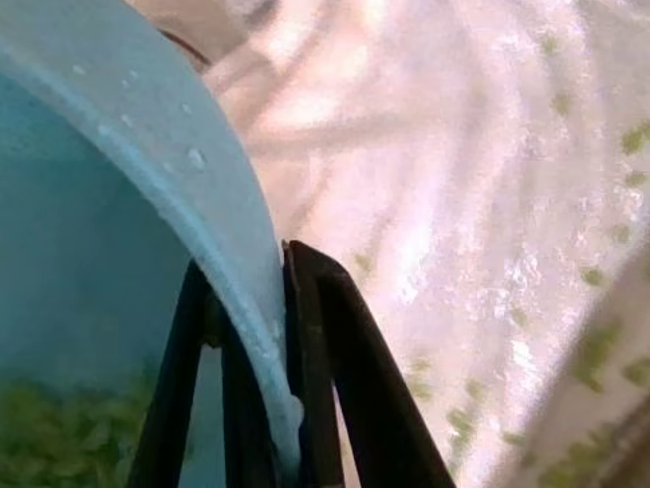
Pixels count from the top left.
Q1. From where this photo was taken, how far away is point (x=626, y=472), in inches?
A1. approximately 16.2 inches

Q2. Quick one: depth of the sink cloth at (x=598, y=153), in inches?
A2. approximately 14.5 inches

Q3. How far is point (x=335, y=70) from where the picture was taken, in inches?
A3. approximately 14.6 inches

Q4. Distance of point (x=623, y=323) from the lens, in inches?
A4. approximately 15.3 inches

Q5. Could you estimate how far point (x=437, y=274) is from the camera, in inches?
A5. approximately 15.5 inches

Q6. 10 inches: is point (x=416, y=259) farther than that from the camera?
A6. yes

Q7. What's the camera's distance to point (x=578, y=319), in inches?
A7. approximately 15.4 inches

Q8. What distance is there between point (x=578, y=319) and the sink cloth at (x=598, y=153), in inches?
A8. approximately 2.8 inches

